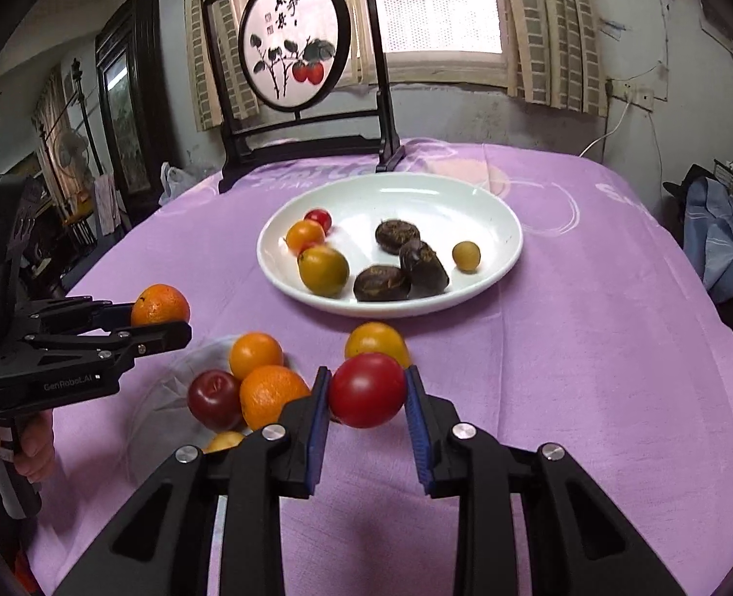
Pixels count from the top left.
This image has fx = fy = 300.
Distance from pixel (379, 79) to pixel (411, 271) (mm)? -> Around 379 millimetres, point to point.
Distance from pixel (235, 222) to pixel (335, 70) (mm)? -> Around 282 millimetres, point to point.
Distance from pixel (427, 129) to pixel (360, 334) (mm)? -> Around 1045 millimetres, point to point.
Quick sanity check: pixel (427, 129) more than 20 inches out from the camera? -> yes
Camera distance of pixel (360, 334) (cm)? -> The camera is 17.7 centimetres from pixel (360, 334).
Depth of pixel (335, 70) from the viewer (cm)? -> That's 36.4 centimetres.
